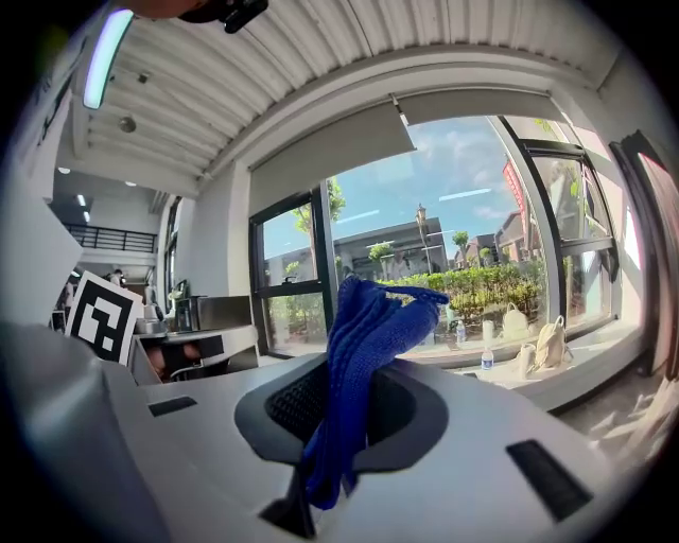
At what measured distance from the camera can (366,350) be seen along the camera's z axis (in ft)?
0.267

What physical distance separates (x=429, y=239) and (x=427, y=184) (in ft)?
1.425

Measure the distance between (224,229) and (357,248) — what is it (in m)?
1.397

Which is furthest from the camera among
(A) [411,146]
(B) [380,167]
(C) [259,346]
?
(C) [259,346]

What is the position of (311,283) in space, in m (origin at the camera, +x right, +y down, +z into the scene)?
(-0.284, 0.072, 1.329)

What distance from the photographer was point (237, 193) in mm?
1490

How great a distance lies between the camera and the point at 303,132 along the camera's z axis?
128.3 cm

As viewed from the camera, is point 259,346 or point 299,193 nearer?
point 299,193

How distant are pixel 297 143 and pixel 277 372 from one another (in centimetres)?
193.4

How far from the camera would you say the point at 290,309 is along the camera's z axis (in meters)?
1.535

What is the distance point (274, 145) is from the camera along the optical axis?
1401mm

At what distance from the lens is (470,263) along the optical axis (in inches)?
37.29

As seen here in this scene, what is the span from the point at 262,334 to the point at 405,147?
2142mm

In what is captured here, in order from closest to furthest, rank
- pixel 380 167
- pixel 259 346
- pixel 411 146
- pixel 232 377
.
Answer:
pixel 232 377
pixel 411 146
pixel 380 167
pixel 259 346

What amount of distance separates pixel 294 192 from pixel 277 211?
1.014ft

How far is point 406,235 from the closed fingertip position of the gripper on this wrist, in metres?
1.159

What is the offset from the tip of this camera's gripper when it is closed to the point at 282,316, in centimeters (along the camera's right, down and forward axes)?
(-64.1, 37.7, 147.2)

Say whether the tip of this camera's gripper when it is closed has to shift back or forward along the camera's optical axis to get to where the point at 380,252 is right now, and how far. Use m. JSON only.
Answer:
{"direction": "forward", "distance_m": 1.084}

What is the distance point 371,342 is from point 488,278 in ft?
4.161

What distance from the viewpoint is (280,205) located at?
1.439 m

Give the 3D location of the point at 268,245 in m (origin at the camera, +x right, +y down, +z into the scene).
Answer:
(-0.807, -0.314, 1.592)

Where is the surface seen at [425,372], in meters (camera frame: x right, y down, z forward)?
(0.043, 0.052, 0.073)

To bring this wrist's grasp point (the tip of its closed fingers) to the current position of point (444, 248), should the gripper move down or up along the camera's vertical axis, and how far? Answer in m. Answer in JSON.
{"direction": "up", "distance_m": 0.239}

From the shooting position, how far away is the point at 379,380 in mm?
78

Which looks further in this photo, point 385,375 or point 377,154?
point 377,154

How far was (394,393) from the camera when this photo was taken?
2.65 inches

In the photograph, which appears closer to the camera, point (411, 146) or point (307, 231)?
point (411, 146)
